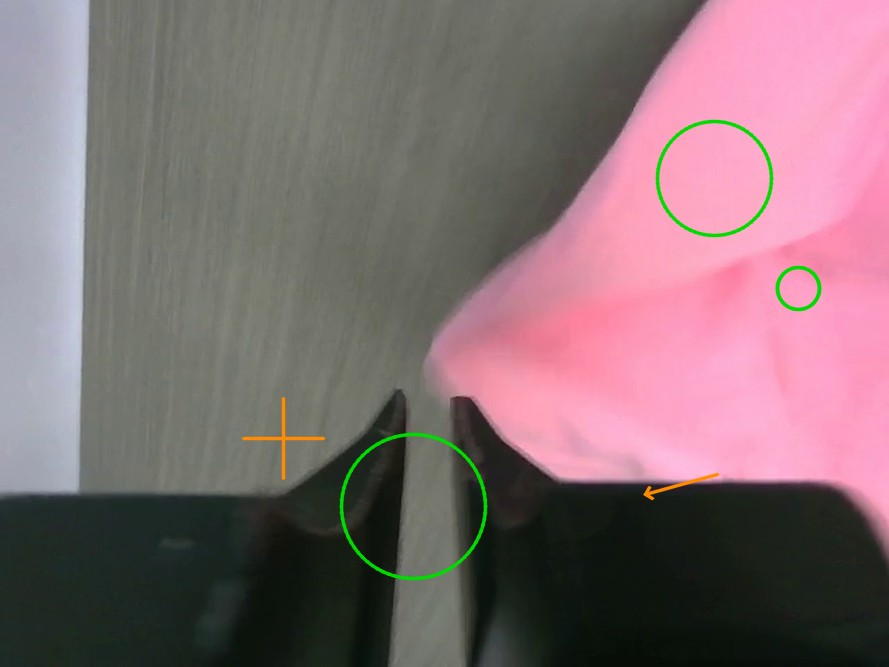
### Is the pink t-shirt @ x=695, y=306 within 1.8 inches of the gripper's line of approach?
no

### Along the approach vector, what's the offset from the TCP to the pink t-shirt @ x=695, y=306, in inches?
roughly 2.1 inches

